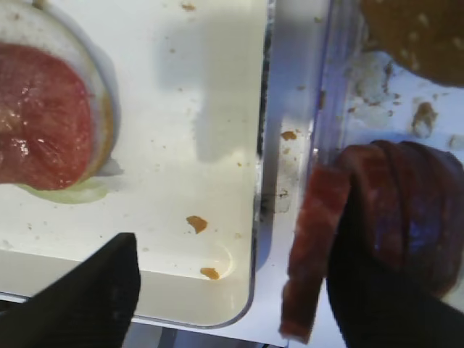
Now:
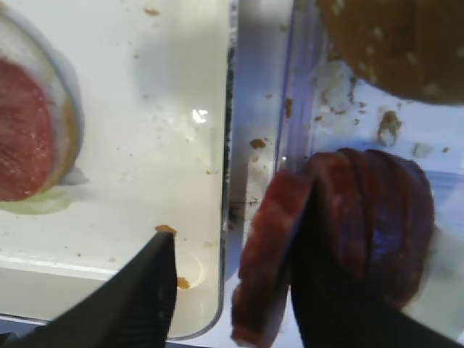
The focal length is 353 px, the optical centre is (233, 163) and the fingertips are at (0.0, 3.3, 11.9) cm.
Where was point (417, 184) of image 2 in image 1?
[454, 176]
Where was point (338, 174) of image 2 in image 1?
[373, 167]
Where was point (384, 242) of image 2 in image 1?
[421, 234]
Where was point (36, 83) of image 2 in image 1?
[78, 76]
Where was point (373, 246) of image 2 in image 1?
[409, 238]
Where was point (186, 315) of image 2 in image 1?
[215, 305]
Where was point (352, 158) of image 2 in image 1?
[387, 150]
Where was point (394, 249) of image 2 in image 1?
[432, 240]
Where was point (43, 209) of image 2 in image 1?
[81, 199]
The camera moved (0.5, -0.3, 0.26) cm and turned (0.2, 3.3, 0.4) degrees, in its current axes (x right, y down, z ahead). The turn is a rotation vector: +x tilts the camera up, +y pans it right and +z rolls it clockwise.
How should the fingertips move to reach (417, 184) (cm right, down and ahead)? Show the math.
Match in image 1: (454, 176)
Lens distortion: small, but the parallax is too slight for a reliable depth
Depth ≈ 11.4 cm
Right of the camera = (x - centre x) × depth / focal length = (417 - 233) × 11.4 / 353 = 5.9 cm
Down from the camera = (y - centre y) × depth / focal length = (184 - 163) × 11.4 / 353 = 0.7 cm
Offset = (right, down, depth) - fingertips = (5.9, 0.7, 11.4) - (0.0, 3.3, 11.9) = (5.9, -2.6, -0.5) cm
Would closing now pinch that exact spot? no
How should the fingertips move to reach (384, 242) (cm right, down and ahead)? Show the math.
Match in image 1: (421, 234)
Lens distortion: small
Without the rotation = (421, 234) rotated by (-0.2, -3.3, -0.4) degrees = (396, 232)
Parallax in x = 396 - 384 = 12 px
Pixels from centre = 396 - 233 = 163 px
Depth = (focal length × move right - pixels from centre × move ahead) / parallax = (353 × 0.5 - 163 × 0.26) / 12 = (176.5 - 42.38) / 12 = 134.12 / 12 = 11.2 cm
Right of the camera = (x - centre x) × depth / focal length = (384 - 233) × 11.2 / 353 = 4.8 cm
Down from the camera = (y - centre y) × depth / focal length = (242 - 163) × 11.2 / 353 = 2.5 cm
Offset = (right, down, depth) - fingertips = (4.8, 2.5, 11.2) - (0.0, 3.3, 11.9) = (4.8, -0.8, -0.7) cm
Would closing now pinch that exact spot? maybe
